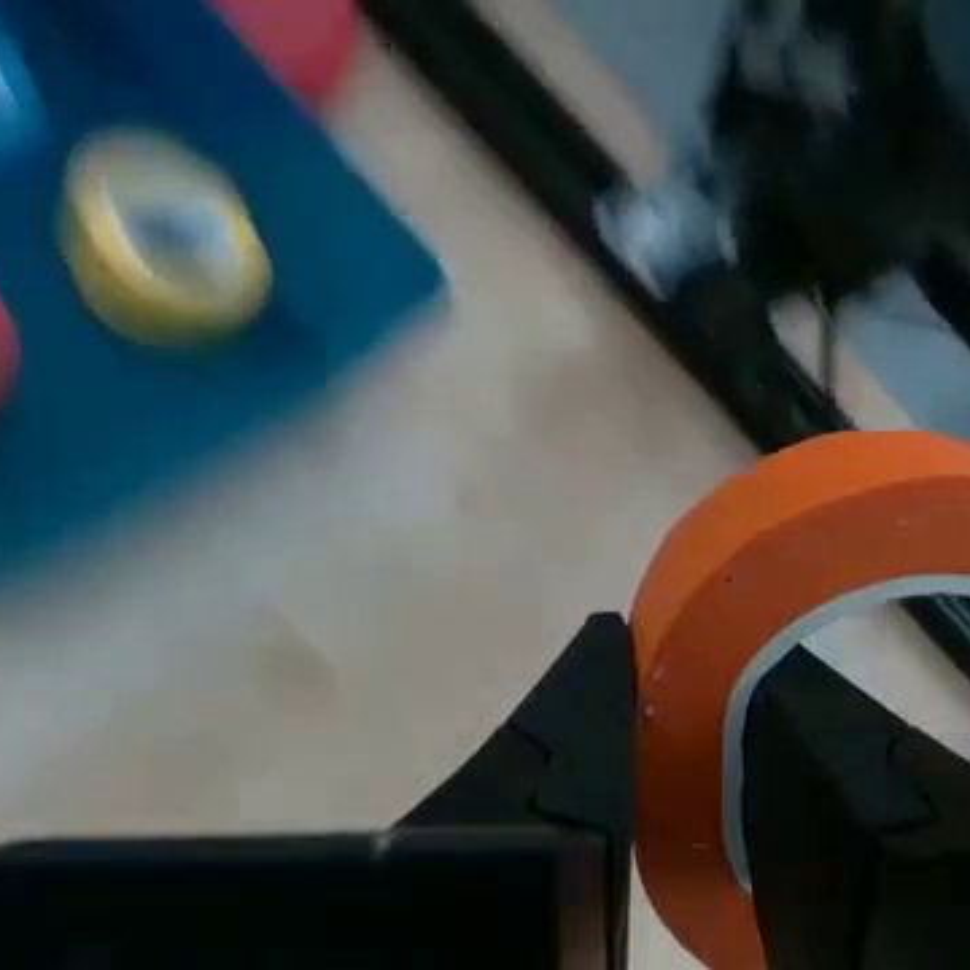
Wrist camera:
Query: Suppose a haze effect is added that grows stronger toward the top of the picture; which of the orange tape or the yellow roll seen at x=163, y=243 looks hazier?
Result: the yellow roll
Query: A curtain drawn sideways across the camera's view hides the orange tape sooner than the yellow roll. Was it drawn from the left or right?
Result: right
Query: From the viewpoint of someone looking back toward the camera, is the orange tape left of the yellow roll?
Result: yes
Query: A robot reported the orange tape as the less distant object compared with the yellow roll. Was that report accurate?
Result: yes
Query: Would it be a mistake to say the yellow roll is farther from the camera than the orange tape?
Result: no
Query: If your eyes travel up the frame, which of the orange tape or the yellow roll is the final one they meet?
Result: the yellow roll
